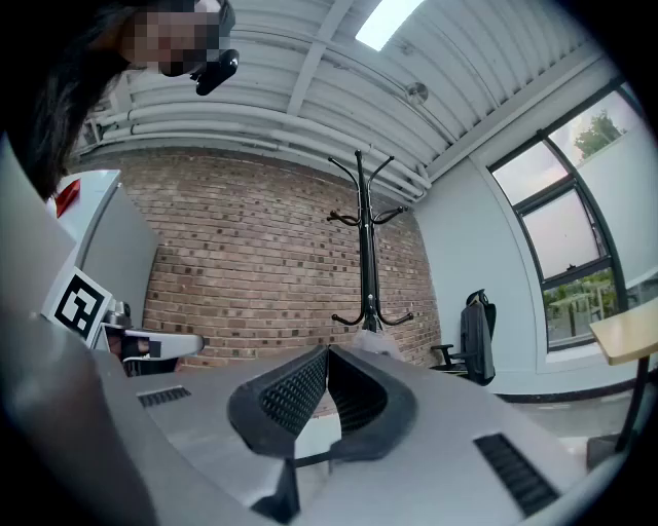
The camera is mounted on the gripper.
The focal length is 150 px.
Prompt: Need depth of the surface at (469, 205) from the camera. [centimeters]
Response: 137.5 cm.

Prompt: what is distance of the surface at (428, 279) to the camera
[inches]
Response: 68.4 in.

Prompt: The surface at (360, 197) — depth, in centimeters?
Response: 57.4 cm.

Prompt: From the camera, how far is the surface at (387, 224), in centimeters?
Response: 167.7 cm.

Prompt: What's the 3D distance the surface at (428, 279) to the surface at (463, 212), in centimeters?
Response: 93.1 cm.

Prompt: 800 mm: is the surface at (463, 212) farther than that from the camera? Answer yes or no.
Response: Yes.

